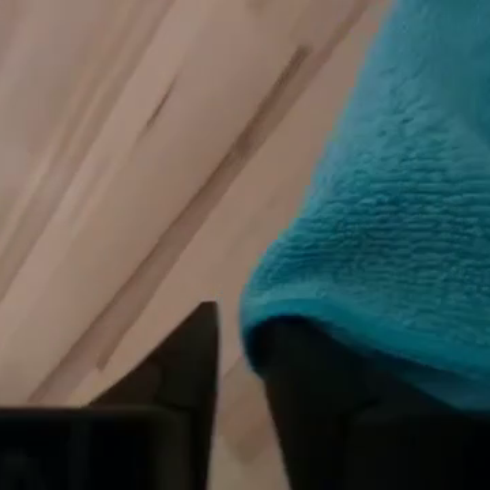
Give me the in-plane correction for aiming the gripper at the towel at column 474, row 204.
(a) right: 1.9 inches, up: 1.2 inches (b) right: 1.9 inches, down: 1.2 inches (c) left: 1.9 inches, down: 1.2 inches (d) left: 1.9 inches, up: 1.2 inches
-> a
